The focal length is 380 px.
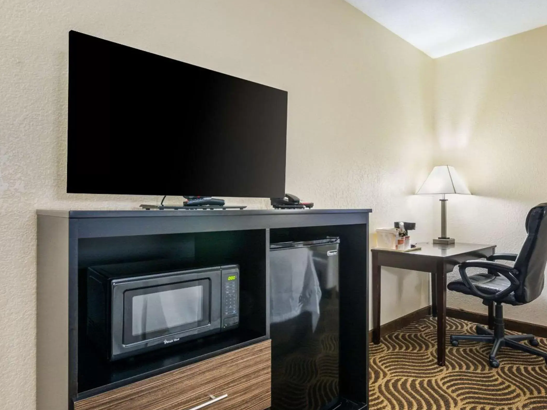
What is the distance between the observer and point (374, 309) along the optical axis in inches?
107

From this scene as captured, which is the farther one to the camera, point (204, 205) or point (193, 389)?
point (204, 205)

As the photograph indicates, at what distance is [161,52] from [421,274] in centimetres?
269

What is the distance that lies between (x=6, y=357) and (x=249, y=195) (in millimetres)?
1028

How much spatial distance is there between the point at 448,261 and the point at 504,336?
0.73 meters

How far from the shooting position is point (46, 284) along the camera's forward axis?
1.27m

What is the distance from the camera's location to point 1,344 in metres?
1.34

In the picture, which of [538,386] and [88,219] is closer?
[88,219]

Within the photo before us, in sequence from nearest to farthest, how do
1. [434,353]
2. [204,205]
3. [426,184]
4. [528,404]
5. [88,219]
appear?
1. [88,219]
2. [204,205]
3. [528,404]
4. [434,353]
5. [426,184]

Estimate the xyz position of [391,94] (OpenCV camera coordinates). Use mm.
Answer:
(947, -878, 2946)

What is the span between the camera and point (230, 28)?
195 centimetres

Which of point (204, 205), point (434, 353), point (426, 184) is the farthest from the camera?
point (426, 184)

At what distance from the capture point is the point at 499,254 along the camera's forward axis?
2653mm

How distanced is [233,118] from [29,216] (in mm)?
819

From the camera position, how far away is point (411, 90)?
10.3 ft

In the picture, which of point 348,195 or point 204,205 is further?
point 348,195

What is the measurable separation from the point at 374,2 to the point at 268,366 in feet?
7.91

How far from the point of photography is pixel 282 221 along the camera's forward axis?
4.55 feet

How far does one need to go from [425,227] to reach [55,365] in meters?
2.93

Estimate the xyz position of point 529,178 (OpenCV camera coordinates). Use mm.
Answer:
(2033, -208, 2791)

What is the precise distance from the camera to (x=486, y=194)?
304 centimetres

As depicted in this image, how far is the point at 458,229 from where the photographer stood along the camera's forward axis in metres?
3.23

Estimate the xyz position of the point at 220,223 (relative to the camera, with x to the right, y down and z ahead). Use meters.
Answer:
(-0.16, 0.06, 1.23)
